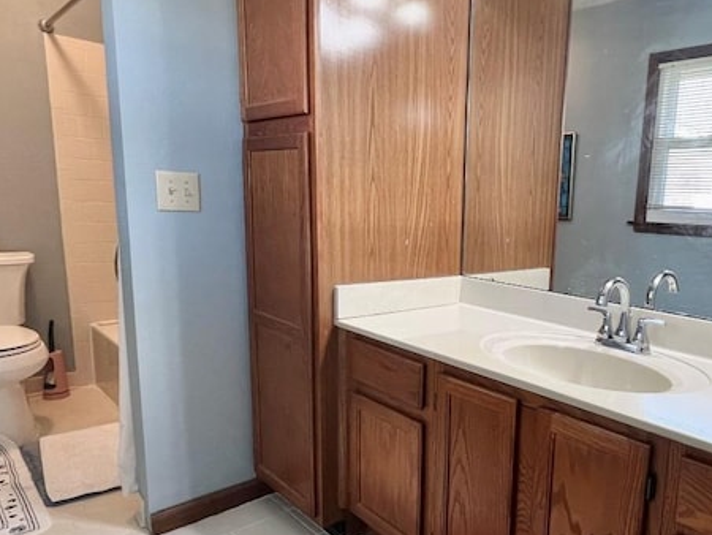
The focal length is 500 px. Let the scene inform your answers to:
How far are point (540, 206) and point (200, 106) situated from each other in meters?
1.17

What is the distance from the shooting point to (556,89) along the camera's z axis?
5.11 feet

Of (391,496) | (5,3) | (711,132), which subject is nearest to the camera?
(711,132)

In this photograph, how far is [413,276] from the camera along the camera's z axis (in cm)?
171

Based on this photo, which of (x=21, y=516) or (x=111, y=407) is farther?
(x=111, y=407)

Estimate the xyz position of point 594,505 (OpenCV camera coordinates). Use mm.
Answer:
(467, 465, 937)

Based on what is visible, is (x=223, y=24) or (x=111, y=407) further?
(x=111, y=407)

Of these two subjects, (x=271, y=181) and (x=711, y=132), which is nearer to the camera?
(x=711, y=132)

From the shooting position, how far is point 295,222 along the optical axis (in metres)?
1.54

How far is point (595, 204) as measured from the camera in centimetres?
146

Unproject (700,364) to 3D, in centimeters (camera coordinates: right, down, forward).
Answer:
(83, 23, 113)

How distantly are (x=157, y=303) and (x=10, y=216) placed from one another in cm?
165

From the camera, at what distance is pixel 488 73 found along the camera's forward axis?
5.68ft

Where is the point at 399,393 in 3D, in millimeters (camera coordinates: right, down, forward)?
(125, 347, 1377)

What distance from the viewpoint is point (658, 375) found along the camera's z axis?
112 cm

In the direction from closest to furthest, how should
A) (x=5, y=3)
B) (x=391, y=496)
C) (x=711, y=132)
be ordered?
(x=711, y=132), (x=391, y=496), (x=5, y=3)

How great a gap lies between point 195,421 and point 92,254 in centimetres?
167

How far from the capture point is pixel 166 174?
164cm

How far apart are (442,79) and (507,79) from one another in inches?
9.4

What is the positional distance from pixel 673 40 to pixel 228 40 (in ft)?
4.44

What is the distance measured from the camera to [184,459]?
5.86ft

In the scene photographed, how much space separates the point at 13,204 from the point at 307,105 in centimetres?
212

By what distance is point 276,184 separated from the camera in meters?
1.61
